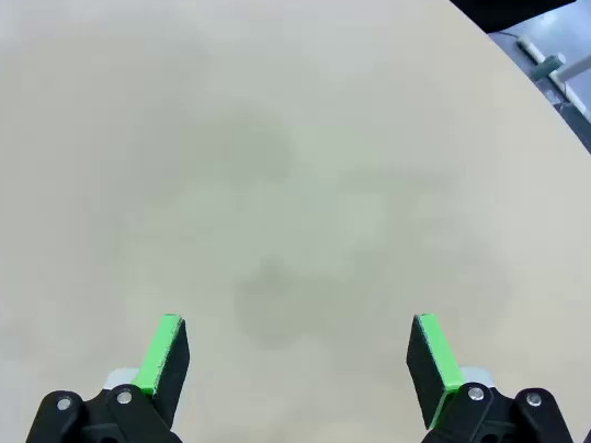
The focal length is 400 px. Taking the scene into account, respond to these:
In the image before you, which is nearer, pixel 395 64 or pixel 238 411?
pixel 238 411

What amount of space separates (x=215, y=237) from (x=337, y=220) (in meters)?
0.083

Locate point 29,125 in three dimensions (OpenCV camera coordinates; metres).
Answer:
(-0.192, -0.070, 0.236)

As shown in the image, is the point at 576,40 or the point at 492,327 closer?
the point at 492,327

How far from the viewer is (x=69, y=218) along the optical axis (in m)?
0.237

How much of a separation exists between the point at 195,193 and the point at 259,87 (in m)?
0.089

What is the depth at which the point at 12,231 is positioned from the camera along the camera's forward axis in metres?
0.227

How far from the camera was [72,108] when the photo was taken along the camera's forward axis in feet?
0.802

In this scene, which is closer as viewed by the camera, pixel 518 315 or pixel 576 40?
pixel 518 315

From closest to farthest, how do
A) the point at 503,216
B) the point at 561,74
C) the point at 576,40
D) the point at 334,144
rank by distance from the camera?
1. the point at 334,144
2. the point at 503,216
3. the point at 561,74
4. the point at 576,40

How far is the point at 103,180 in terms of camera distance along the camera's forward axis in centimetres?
24.4

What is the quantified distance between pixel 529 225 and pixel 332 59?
8.61 inches

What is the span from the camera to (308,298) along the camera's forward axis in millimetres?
263

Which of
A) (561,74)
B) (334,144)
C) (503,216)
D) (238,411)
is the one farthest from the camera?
(561,74)

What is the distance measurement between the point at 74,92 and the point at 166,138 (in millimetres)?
81

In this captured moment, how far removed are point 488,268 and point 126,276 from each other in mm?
271

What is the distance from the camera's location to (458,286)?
0.287 metres

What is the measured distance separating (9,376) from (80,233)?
12.0cm

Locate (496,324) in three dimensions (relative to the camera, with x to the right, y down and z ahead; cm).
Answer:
(16.5, 8.4, 29.1)

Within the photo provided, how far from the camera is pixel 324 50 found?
0.288 m

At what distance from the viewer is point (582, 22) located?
1674mm

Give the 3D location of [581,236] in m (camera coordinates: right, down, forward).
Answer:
(0.285, 0.015, 0.325)

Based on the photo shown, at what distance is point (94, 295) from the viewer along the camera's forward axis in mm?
235
